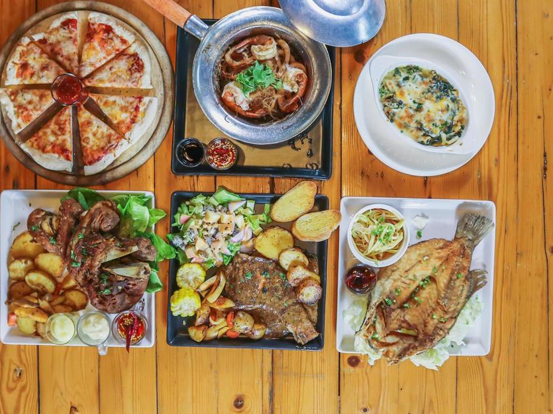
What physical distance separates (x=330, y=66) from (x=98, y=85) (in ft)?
3.26

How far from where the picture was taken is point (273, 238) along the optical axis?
2.39m

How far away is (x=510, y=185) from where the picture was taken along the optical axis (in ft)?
8.27

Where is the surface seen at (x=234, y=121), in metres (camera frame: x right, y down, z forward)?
(-0.18, -0.36, 2.26)

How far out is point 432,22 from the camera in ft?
8.08

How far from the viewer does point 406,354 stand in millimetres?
2321

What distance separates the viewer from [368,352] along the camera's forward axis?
2.36 metres

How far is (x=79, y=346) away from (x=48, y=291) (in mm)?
295

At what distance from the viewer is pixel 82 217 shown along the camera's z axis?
217 centimetres

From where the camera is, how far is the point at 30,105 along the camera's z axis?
231 centimetres

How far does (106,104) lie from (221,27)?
59cm

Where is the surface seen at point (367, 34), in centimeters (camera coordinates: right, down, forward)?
(36, -69, 217)

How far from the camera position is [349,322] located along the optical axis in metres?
2.43

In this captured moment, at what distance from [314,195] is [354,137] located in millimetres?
322

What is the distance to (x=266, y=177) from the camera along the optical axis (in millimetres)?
2419

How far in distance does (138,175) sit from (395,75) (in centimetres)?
120

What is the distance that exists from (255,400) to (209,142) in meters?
1.16

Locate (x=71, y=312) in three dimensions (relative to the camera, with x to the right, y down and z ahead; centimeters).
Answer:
(-88, 45, 233)
